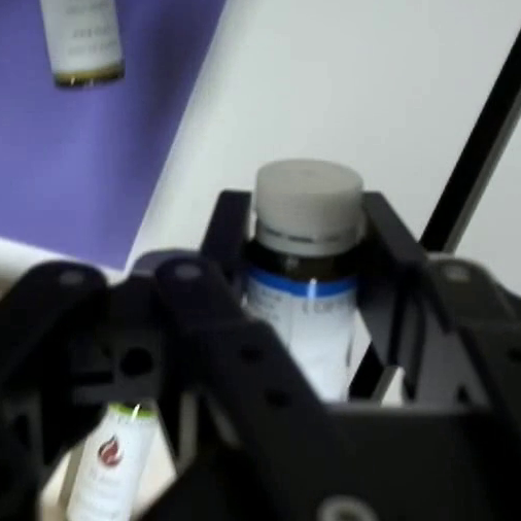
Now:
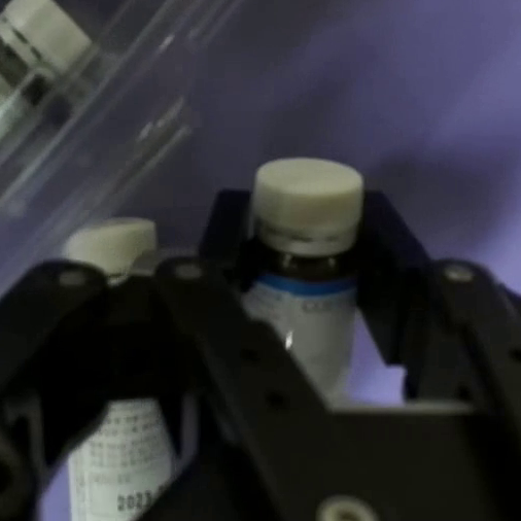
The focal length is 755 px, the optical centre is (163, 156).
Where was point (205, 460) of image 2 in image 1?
on the gripper
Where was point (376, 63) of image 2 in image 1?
out of view
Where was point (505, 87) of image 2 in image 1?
out of view
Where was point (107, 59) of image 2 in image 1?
out of view
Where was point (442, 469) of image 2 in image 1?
on the gripper
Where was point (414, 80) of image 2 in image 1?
out of view
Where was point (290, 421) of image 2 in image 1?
on the gripper
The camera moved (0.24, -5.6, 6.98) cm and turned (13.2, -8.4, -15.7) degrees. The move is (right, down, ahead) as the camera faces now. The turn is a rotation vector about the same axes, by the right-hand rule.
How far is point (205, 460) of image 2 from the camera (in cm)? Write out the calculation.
Same point in image 1: it moves with the camera, so can't triangulate
Estimated depth ≈ 8.9 cm
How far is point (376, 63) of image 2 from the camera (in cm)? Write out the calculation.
Same point in image 1: out of view, so can't triangulate
Estimated depth ≈ 18.3 cm
